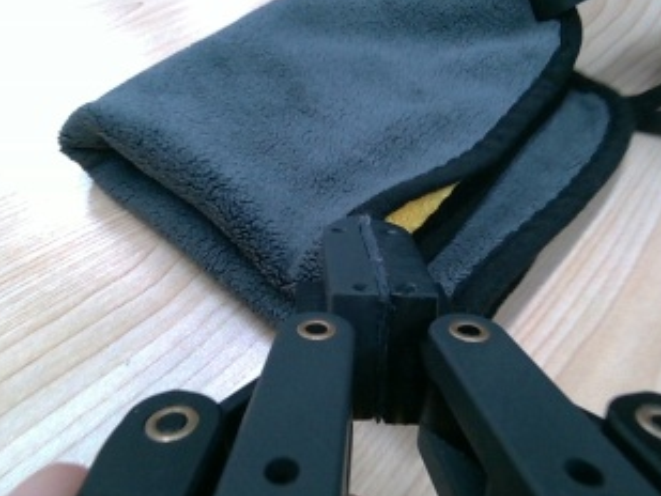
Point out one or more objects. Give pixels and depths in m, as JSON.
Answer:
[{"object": "towel", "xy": [334, 112], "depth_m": 0.177}, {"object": "yellow tag", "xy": [420, 208], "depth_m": 0.152}]

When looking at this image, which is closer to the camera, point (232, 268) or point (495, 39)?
point (232, 268)

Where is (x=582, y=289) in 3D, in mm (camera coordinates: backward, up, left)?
(-158, -14, -85)

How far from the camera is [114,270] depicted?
0.150m

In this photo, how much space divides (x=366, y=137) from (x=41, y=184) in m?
0.123

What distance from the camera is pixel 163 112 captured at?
16.1cm

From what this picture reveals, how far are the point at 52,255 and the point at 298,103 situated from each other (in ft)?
0.337

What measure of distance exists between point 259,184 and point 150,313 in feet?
0.172

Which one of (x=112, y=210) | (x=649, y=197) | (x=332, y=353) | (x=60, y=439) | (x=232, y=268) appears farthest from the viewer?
(x=649, y=197)

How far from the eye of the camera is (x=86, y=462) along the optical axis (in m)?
0.115

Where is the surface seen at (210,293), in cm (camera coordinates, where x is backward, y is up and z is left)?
(-14.8, -1.5, 3.8)

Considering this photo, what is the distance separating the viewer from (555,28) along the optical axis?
203mm

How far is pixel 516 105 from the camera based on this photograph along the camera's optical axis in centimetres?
18.3

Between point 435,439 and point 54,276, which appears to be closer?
point 435,439

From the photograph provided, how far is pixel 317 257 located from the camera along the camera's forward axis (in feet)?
0.417

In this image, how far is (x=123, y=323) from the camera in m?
0.139

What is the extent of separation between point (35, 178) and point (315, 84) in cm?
11.4

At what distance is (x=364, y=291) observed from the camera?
83 mm
